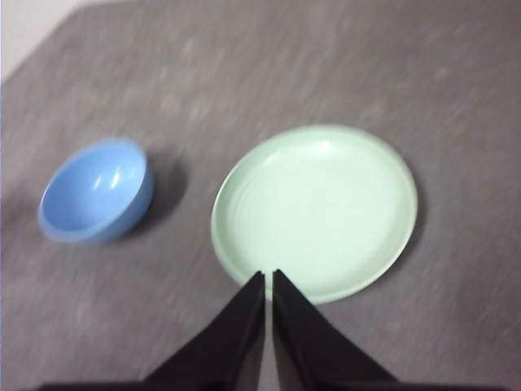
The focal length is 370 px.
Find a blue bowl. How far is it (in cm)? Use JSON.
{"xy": [96, 191], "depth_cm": 47.5}
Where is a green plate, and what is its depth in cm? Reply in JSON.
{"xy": [317, 208], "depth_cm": 38.0}
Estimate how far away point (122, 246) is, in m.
0.433
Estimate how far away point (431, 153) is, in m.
0.382
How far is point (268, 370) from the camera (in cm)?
31.2
